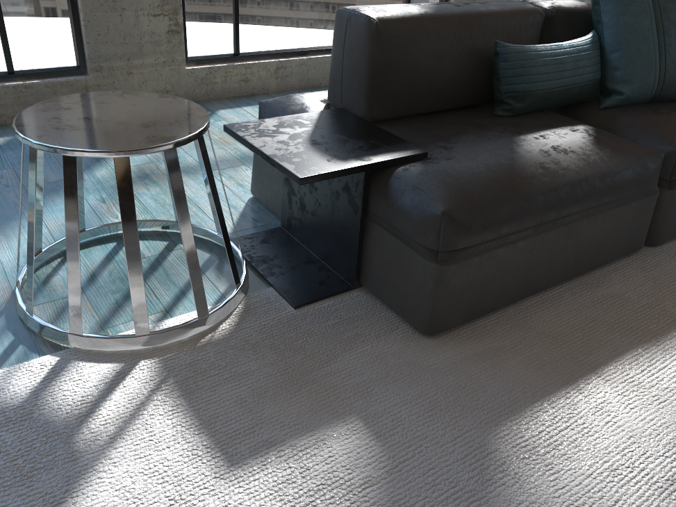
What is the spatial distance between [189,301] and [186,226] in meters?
0.29

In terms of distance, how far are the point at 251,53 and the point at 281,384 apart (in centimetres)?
238

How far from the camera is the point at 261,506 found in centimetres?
113

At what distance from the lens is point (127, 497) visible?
44.6 inches

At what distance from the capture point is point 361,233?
1685 mm

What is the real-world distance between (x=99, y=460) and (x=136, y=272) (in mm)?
427

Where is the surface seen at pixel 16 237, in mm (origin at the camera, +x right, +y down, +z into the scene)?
(-992, -48, 1909)

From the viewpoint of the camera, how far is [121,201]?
1372 millimetres

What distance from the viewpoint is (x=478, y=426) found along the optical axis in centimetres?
134

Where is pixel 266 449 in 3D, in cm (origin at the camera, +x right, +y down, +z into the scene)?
(-15, 40, 125)

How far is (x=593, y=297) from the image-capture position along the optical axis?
1.82m

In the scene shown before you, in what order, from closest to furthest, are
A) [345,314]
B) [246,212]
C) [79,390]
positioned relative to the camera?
[79,390]
[345,314]
[246,212]

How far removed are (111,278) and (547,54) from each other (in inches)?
61.0

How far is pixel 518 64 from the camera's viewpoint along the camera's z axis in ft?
6.49

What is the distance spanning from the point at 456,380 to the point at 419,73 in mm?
973

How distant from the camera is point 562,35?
7.44ft

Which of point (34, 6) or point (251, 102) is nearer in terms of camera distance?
point (34, 6)

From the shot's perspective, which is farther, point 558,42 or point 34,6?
point 34,6

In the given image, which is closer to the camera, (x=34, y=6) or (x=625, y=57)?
(x=625, y=57)

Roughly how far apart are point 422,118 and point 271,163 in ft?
2.18

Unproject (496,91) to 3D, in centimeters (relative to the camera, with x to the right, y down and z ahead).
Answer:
(53, -54, 205)

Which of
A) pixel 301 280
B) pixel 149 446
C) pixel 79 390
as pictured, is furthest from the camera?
pixel 301 280

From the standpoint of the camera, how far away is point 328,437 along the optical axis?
50.6 inches
